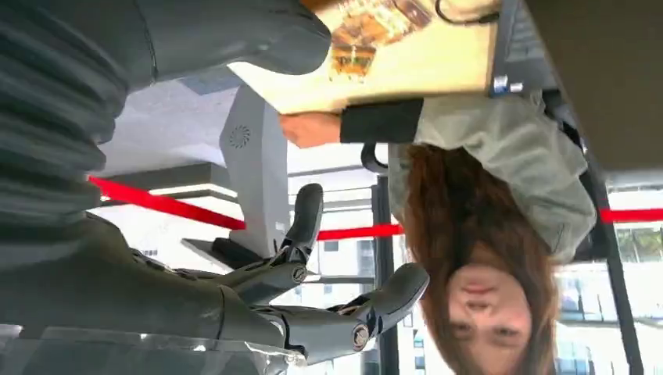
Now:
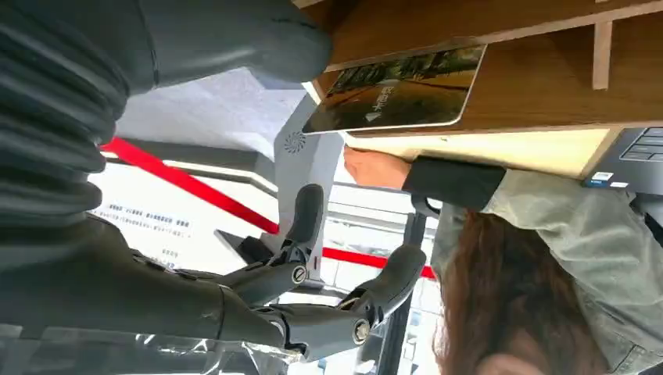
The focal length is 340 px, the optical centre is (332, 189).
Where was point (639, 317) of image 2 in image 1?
[561, 198]
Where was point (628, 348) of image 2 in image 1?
[560, 228]
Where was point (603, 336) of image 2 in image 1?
[540, 224]
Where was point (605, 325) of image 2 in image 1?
[539, 214]
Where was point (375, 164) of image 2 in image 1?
[310, 125]
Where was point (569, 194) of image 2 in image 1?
[480, 107]
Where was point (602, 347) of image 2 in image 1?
[541, 234]
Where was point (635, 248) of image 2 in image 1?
[544, 141]
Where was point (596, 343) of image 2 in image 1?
[536, 233]
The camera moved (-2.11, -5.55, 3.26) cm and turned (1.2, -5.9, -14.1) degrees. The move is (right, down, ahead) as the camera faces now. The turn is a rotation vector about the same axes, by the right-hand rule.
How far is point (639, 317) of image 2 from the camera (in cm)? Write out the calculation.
In image 1: (561, 198)
Lens distortion: small
Corrected for the turn = (561, 198) rotated by (-1.2, 5.9, 14.1) degrees = (605, 271)
Disparity in y = 271 - 317 = -46 px
Pixels from centre = 271 - 189 = 82 px
Depth = (focal length * move down - pixels from centre * move ahead) / disparity = (340 * (-5.55) - 82 * 3.26) / (-46) = (-1887 - 267.32) / (-46) = -2154.32 / (-46) = 46.8 cm
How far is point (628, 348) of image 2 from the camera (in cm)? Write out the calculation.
In image 1: (560, 228)
Lens distortion: small
Corrected for the turn = (560, 228) rotated by (-1.2, 5.9, 14.1) degrees = (596, 302)
Disparity in y = 302 - 348 = -46 px
Pixels from centre = 302 - 189 = 113 px
Depth = (focal length * move down - pixels from centre * move ahead) / disparity = (340 * (-5.55) - 113 * 3.26) / (-46) = (-1887 - 368.38) / (-46) = -2255.38 / (-46) = 49.0 cm
